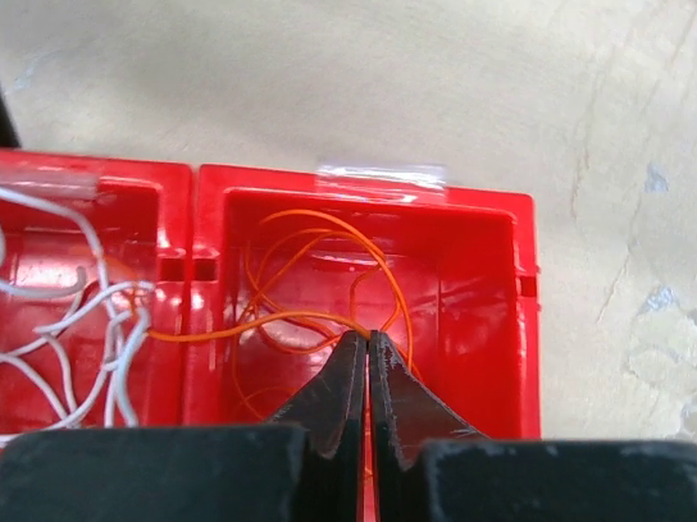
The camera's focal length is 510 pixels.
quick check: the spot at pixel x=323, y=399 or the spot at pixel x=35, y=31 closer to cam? the spot at pixel x=323, y=399
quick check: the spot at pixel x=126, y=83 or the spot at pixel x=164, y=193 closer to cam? the spot at pixel x=164, y=193
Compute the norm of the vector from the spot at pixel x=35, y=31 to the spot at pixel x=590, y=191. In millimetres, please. 292 mm
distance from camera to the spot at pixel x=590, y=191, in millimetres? 281 mm
